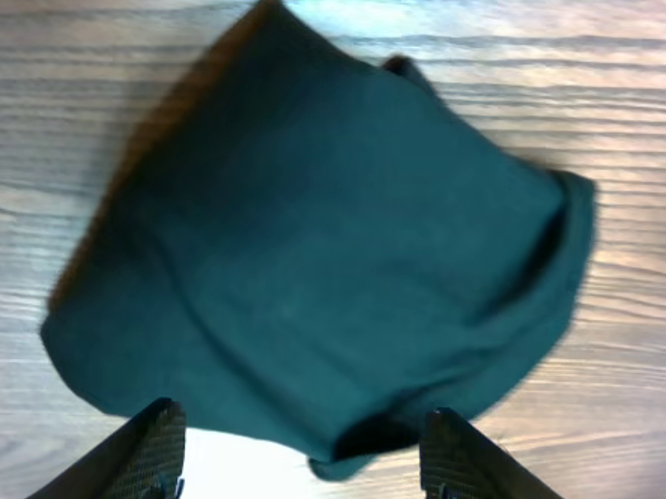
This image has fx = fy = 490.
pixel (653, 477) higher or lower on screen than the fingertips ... lower
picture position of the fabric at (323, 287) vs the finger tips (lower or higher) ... higher
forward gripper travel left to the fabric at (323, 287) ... 12.8 centimeters
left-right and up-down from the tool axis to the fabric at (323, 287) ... right 0.9 centimeters, then down 4.4 centimeters
